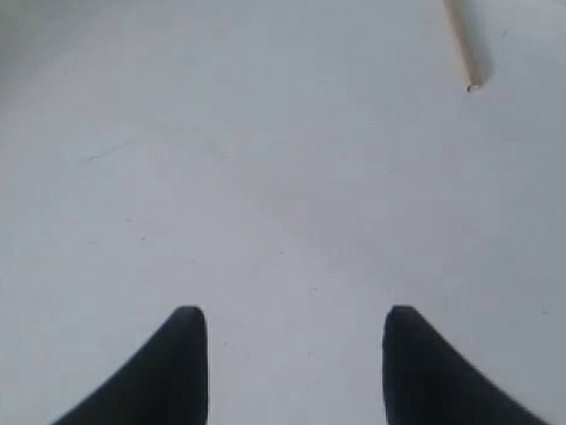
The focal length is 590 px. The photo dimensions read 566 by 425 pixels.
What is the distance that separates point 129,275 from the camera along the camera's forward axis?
32.4 cm

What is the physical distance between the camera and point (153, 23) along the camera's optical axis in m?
0.379

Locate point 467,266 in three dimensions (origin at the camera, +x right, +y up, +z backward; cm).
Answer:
(9.3, -2.7, -29.9)

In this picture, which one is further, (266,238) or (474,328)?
(266,238)

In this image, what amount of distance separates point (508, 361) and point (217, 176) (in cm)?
17.9

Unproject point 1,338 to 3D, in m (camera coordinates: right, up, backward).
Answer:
(-0.151, -0.068, -0.323)

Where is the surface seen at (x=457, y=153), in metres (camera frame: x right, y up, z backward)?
(0.095, 0.032, -0.319)

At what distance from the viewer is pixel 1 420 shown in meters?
0.308

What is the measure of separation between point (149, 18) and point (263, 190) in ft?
0.481

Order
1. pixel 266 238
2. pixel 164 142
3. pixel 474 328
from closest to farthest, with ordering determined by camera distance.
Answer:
pixel 474 328 < pixel 266 238 < pixel 164 142

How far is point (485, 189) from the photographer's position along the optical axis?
0.310m

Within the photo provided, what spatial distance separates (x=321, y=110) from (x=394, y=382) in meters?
0.249

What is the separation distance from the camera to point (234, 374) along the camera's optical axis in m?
0.299

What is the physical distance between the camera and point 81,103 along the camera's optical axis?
0.366 meters

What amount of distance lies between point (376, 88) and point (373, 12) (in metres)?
0.054

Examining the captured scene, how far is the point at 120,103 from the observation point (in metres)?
0.362

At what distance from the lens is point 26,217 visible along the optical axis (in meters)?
0.345

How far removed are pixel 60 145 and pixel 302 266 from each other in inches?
6.62

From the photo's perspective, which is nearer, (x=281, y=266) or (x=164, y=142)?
(x=281, y=266)

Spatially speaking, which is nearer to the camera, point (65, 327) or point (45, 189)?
point (65, 327)

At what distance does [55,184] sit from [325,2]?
7.80 inches

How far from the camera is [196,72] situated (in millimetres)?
362

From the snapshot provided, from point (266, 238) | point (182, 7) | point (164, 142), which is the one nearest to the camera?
point (266, 238)
